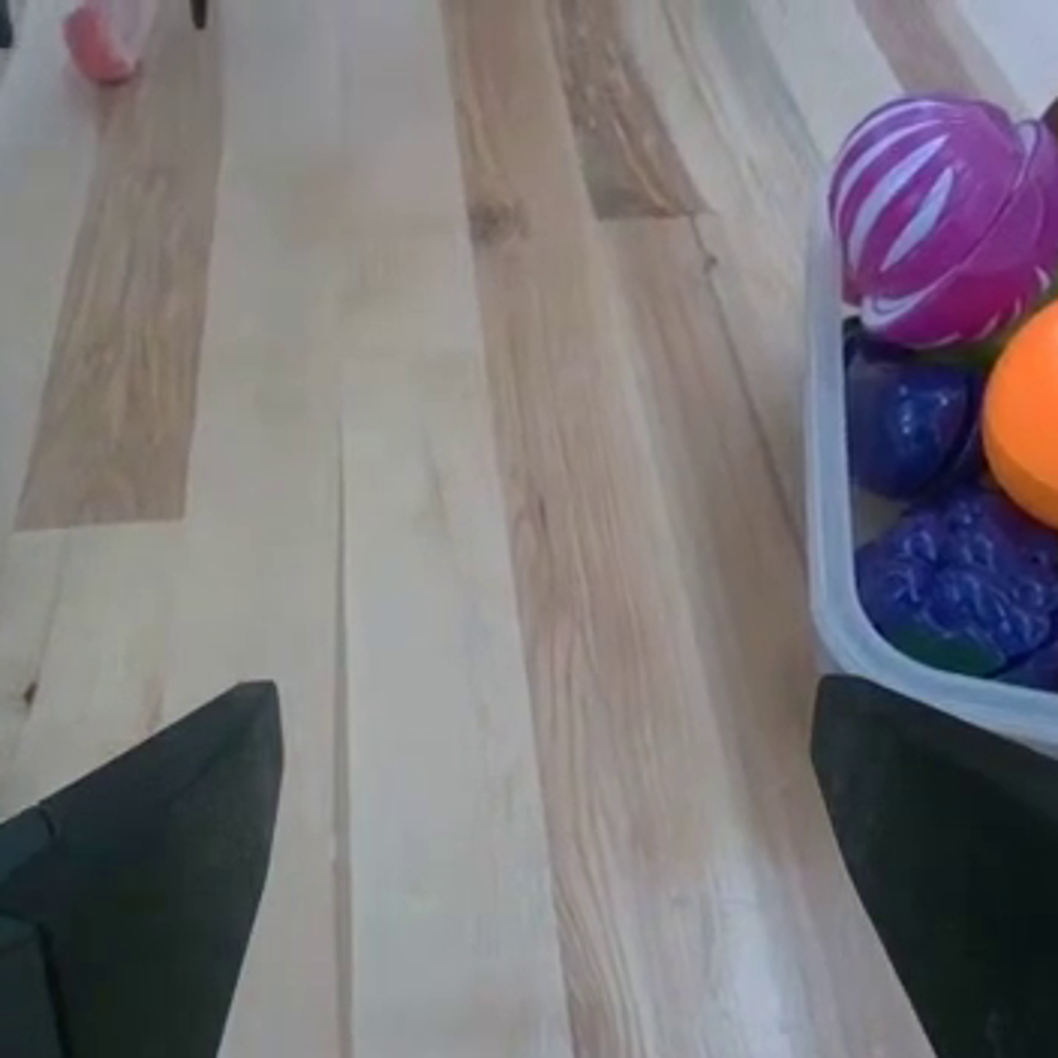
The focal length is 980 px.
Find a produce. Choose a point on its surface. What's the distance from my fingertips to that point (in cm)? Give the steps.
Where the fingertips would meet: pixel (553, 714), depth ≈ 10.9 cm
Produce: pixel (951, 181), depth ≈ 20.8 cm
Ahead = object depth − fingertip depth = 20.8 − 10.9 = 9.9 cm
Right of the fingertips ≈ 9.5 cm
Down from the fingertips ≈ -9.7 cm
Straight-line distance = √(ahead² + right² + down²) = √(9.9² + 9.5² + (-9.7)²) = 16.8 cm
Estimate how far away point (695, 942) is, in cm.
20.4
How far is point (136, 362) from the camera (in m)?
0.298
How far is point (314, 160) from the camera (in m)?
0.354
